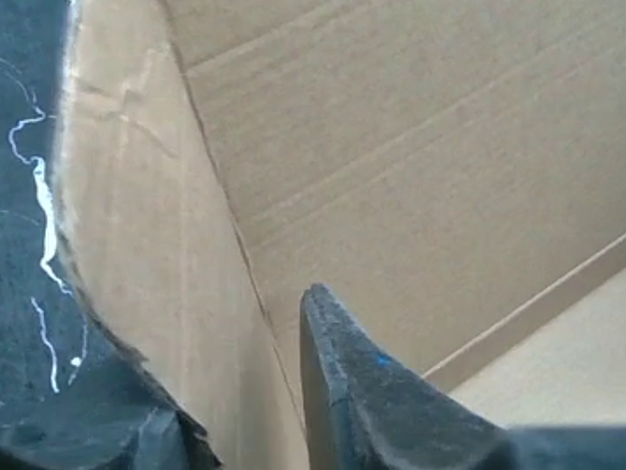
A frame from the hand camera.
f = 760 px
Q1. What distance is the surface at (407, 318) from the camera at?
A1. It's about 0.224 m away.

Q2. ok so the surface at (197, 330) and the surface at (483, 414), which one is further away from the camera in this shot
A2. The surface at (483, 414), I'd say.

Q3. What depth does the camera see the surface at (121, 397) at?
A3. 0.088 m from the camera.

